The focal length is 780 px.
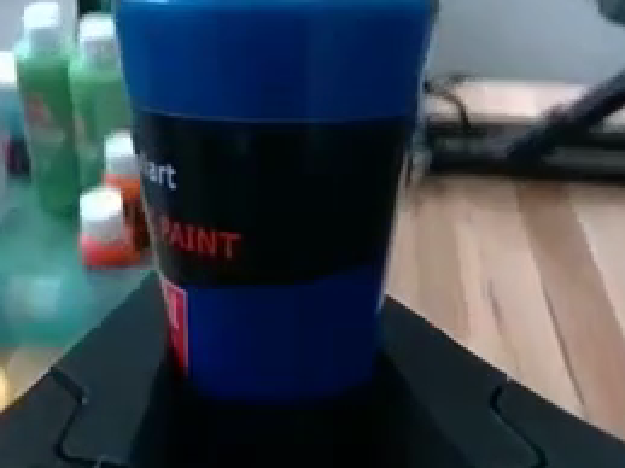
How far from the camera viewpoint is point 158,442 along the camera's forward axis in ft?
0.247

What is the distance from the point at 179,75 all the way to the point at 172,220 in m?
0.015

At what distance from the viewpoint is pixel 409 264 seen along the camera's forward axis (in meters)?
0.610

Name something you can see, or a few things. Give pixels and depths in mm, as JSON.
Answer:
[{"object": "blue paint bottle", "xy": [276, 208], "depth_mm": 71}]

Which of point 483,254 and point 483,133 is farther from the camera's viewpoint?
point 483,133

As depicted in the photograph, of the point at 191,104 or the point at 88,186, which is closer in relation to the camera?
the point at 191,104

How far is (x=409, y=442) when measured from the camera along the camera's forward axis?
7.8cm

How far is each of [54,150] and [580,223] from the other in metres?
0.425

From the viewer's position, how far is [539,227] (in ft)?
2.164

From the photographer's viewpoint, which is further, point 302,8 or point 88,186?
point 88,186

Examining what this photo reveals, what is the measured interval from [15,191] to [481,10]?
2.524m

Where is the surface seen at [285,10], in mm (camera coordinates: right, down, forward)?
(-2, -18, 64)

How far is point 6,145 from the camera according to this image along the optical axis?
64.7 centimetres

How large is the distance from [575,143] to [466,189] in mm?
125

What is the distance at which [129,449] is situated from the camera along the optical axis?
0.063m

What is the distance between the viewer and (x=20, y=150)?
65.6 cm

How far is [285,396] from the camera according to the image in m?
0.079

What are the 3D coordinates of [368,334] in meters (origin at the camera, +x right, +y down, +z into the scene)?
(0.005, 0.010, 0.084)
